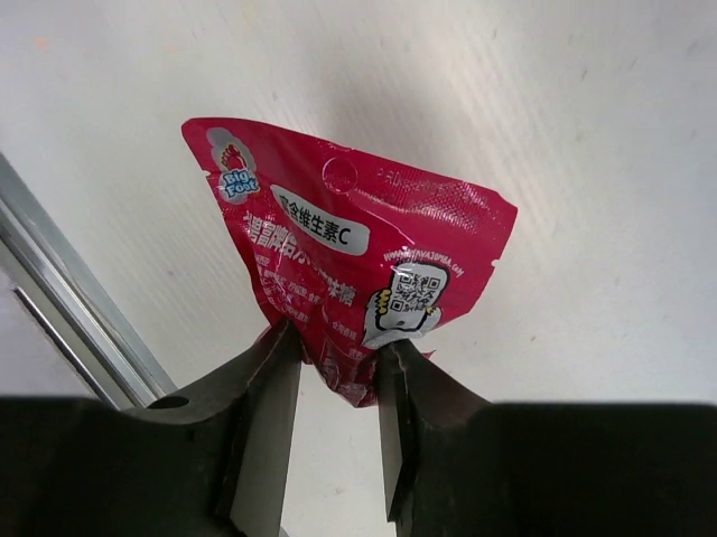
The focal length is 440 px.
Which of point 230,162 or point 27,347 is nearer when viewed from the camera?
point 230,162

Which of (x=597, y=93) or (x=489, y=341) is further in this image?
(x=489, y=341)

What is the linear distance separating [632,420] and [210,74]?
0.200 meters

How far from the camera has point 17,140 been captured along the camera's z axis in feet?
0.684

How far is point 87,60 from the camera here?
0.191 meters

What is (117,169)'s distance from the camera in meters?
0.207

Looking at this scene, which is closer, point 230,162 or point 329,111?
point 230,162

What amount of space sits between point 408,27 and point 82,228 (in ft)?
0.600

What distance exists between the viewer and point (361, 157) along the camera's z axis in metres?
0.095

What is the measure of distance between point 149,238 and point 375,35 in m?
0.142

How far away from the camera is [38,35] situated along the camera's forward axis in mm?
190

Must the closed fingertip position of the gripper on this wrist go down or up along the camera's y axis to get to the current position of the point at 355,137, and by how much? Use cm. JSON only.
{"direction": "up", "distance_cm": 7.6}

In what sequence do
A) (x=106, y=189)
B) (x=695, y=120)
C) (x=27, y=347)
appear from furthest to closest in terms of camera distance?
(x=27, y=347), (x=106, y=189), (x=695, y=120)

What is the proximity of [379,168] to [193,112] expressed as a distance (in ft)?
0.437

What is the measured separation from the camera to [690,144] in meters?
0.172

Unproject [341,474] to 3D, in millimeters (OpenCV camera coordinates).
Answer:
(-10, 117, 255)

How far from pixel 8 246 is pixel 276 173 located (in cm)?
21.6

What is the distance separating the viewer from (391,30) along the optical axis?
17.2cm

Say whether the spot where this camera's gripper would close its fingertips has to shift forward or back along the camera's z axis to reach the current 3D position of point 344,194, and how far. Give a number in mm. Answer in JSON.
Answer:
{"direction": "back", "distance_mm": 53}

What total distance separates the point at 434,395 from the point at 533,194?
136mm

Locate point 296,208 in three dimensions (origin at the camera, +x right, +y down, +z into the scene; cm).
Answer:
(-1.5, -1.6, 10.6)

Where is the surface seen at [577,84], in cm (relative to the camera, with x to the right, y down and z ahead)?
(8.5, -7.5, 17.0)

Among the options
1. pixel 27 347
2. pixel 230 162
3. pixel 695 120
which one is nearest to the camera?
pixel 230 162

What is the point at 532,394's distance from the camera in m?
0.220

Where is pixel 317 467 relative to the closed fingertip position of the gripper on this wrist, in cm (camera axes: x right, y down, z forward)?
(-1.8, 9.6, 10.6)

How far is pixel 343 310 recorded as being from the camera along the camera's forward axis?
0.114 meters

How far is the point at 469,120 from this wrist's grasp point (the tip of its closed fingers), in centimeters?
10.0
